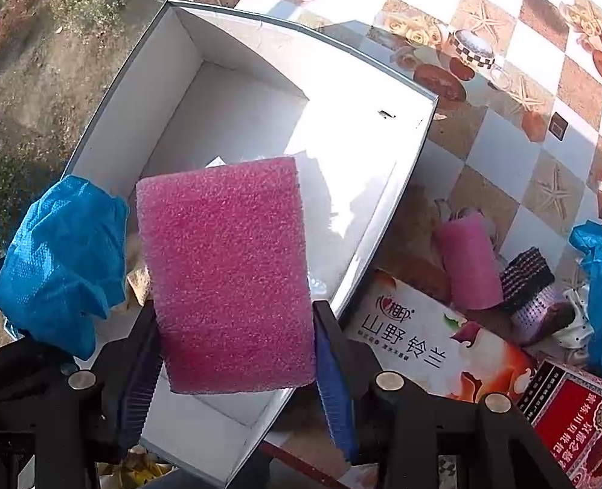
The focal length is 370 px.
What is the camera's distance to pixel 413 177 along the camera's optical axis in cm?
29.8

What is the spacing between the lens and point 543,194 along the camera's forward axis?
0.290m

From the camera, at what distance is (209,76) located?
0.308 m

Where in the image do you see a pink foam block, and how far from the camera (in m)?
[228, 267], 0.105 m

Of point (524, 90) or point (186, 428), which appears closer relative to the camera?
point (186, 428)

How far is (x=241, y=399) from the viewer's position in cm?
29.7

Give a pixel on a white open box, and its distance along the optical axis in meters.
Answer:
[137,86], 0.238 meters

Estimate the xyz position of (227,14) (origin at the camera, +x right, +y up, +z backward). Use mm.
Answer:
(-46, 158, -218)

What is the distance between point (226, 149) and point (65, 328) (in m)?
0.221

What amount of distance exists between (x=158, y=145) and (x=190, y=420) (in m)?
0.238

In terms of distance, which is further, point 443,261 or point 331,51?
point 443,261

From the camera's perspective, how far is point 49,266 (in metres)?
0.119

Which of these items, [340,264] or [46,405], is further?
[340,264]

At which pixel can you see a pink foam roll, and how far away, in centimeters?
(470, 261), 25.4 centimeters

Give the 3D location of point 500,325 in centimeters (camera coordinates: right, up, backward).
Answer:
(16.8, -6.8, -27.4)

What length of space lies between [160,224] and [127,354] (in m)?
0.038

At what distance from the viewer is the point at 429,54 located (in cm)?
30.0

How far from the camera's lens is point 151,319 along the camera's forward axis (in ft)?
0.332

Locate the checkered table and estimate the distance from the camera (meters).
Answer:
(506,1), 0.294 meters

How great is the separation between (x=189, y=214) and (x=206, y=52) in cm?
25.2

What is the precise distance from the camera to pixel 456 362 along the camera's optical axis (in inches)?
8.92
